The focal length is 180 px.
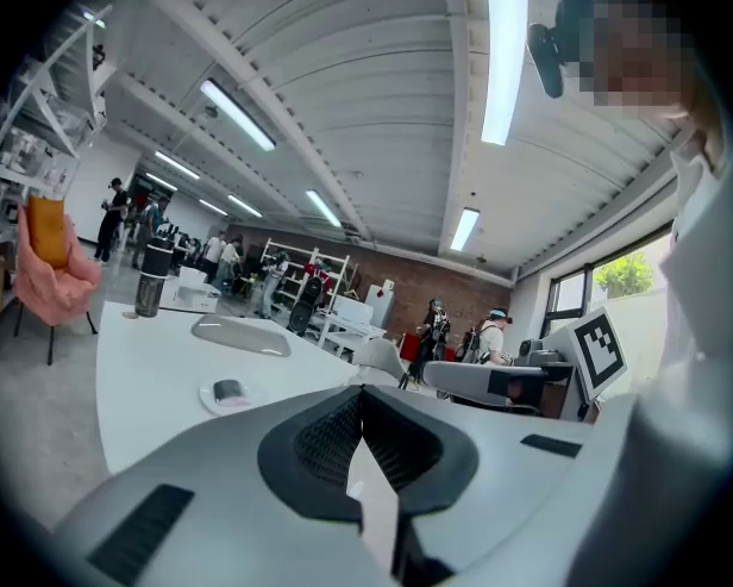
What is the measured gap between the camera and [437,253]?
4.312 meters

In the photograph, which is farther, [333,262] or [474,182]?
[333,262]

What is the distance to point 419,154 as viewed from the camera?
1.820m

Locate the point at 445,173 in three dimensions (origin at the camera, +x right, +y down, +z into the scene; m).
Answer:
(1.013, -1.530, 1.956)

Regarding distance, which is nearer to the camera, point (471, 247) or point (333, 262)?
point (471, 247)

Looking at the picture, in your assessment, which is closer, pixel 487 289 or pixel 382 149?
pixel 382 149

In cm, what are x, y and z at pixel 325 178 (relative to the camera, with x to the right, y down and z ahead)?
(-65.8, -188.9, 261.2)

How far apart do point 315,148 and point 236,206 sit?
161.80 inches

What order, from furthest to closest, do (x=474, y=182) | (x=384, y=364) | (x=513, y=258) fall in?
(x=513, y=258) → (x=474, y=182) → (x=384, y=364)

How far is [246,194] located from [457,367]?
19.989 feet

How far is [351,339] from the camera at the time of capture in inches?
85.88

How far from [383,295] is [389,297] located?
0.132 metres

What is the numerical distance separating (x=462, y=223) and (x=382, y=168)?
135.3cm

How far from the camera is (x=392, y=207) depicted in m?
3.207

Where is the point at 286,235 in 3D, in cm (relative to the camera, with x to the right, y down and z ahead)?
(-271.5, -199.2, 565.3)

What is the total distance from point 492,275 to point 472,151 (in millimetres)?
2817

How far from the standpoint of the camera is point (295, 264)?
15.227 ft

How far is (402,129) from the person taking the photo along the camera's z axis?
5.063ft

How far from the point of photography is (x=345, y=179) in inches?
108.48

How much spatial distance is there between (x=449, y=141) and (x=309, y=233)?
455.9 cm

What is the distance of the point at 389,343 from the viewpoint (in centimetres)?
162.5

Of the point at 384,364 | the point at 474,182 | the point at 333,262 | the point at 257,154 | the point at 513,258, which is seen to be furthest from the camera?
the point at 333,262

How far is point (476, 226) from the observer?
8.956 ft
